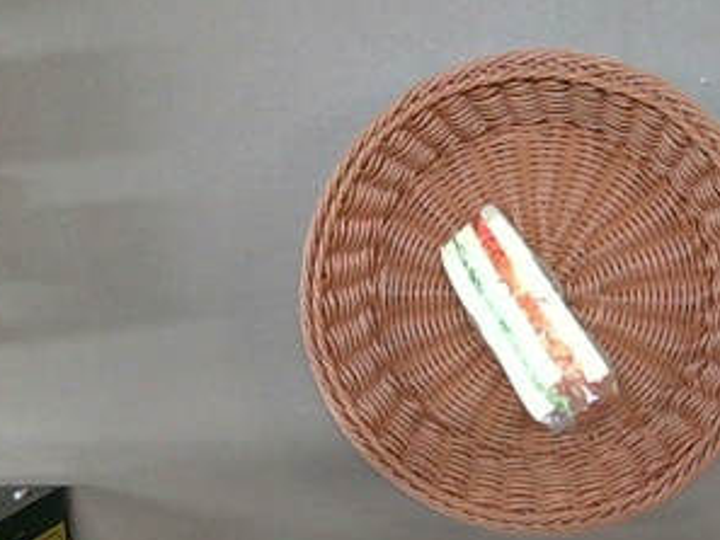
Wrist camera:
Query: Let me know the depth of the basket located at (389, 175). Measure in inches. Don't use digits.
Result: twenty-four inches
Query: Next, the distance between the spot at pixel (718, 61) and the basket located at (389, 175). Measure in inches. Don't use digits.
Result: nine inches
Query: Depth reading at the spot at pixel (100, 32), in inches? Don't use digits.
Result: twenty-six inches
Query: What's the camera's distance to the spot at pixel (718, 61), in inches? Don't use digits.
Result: twenty-three inches
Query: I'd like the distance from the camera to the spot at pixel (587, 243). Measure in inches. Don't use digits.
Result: twenty-three inches
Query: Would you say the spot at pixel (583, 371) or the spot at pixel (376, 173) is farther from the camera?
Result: the spot at pixel (376, 173)
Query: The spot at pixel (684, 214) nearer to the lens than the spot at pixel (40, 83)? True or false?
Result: true
